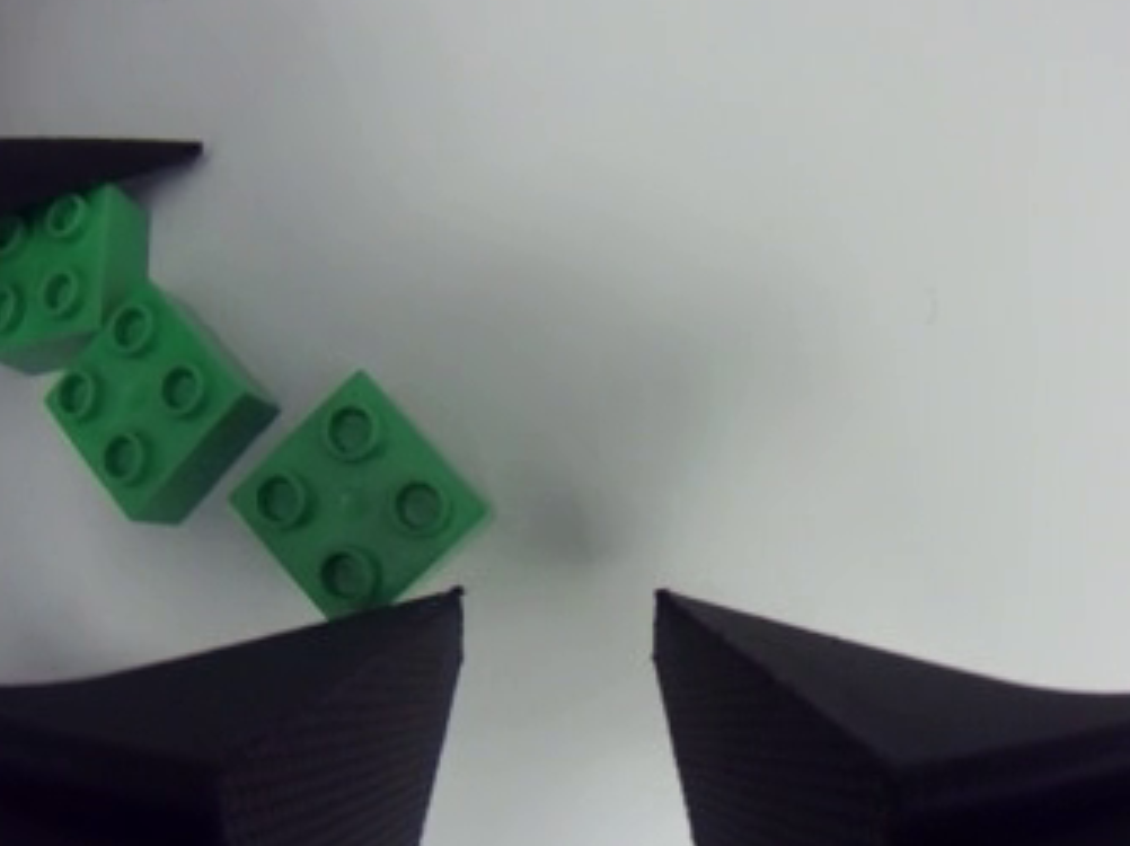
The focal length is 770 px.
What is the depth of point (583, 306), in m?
0.14
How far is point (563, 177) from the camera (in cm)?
14.8
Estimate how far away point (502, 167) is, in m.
0.15
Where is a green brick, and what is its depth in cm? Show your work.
Location: (353, 499)
Opposite edges: (293, 435), (421, 575)
Apparent size = sqrt((421 - 293)**2 + (575 - 435)**2) = 190 px
Real size ~ 3.0 cm
Distance from the camera = focal length * real size / apparent size = 770 * 3.0 / 190 = 12.2 cm
